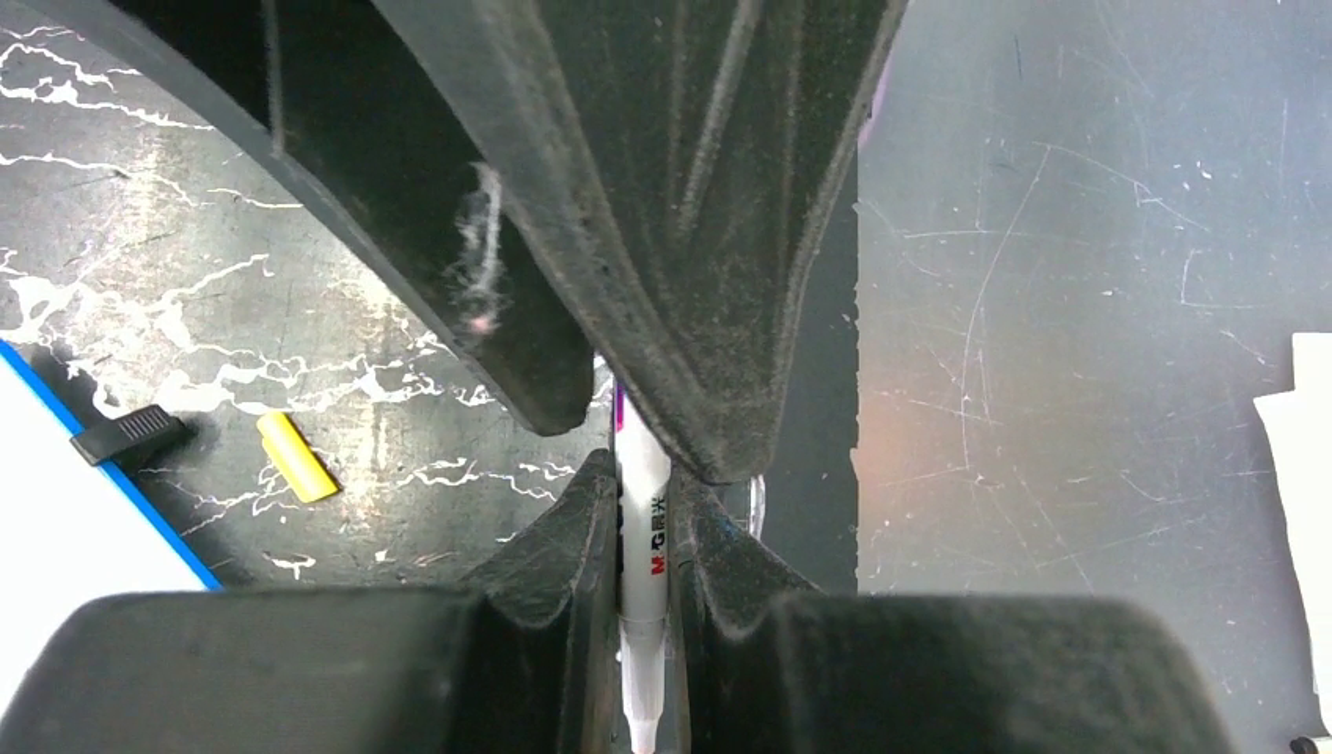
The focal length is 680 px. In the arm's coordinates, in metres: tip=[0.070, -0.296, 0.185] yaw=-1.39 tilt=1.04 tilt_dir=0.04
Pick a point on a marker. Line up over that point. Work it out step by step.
Marker: at (640, 456)
Spot straight below the gripper: (642, 464)
Offset right in the image ≈ -0.007 m
Offset up in the image ≈ 0.001 m
Image right, in the arm's axes = (cos(yaw), sin(yaw)) = (cos(-1.39), sin(-1.39)) = (0.180, -0.984)
Image up, in the arm's axes = (-sin(yaw), cos(yaw)) = (0.984, 0.180)
Move = offset right × image right + offset up × image up = -0.007 × (0.180, -0.984) + 0.001 × (0.984, 0.180) = (0.000, 0.007) m
Target = tip + move = (0.070, -0.296) + (0.000, 0.007) = (0.070, -0.289) m
Distance to move = √(0.000² + 0.007²) = 0.007 m
Lined up to begin with (within 0.02 m)? 0.007 < 0.02, so yes
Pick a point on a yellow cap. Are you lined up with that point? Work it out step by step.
Yellow cap: at (297, 464)
Spot straight below the gripper: (642, 464)
Offset right in the image ≈ -0.112 m
Offset up in the image ≈ 0.003 m
Image right, in the arm's axes = (cos(yaw), sin(yaw)) = (cos(-1.39), sin(-1.39)) = (0.180, -0.984)
Image up, in the arm's axes = (-sin(yaw), cos(yaw)) = (0.984, 0.180)
Move = offset right × image right + offset up × image up = -0.112 × (0.180, -0.984) + 0.003 × (0.984, 0.180) = (-0.017, 0.111) m
Target = tip + move = (0.070, -0.296) + (-0.017, 0.111) = (0.053, -0.185) m
Distance to move = √((-0.017)² + 0.111²) = 0.112 m
Lined up (within 0.02 m)? 0.112 ≥ 0.02, so no
